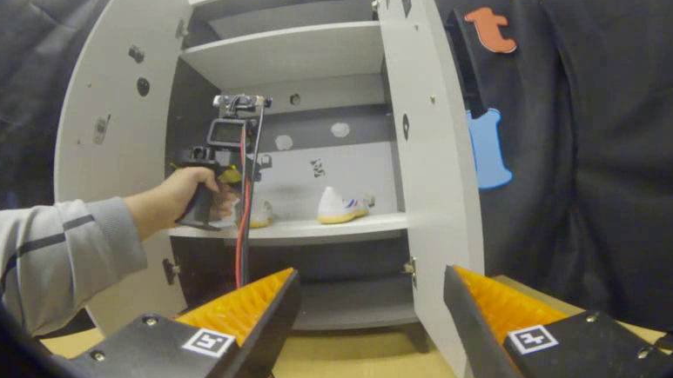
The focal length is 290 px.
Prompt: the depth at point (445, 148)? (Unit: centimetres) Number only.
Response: 23.3

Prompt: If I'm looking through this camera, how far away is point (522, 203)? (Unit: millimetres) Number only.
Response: 832

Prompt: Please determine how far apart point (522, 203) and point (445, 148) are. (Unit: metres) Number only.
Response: 0.827

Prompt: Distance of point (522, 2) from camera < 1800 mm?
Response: yes

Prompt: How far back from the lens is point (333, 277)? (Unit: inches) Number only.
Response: 27.4

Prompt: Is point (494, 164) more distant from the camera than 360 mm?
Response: yes

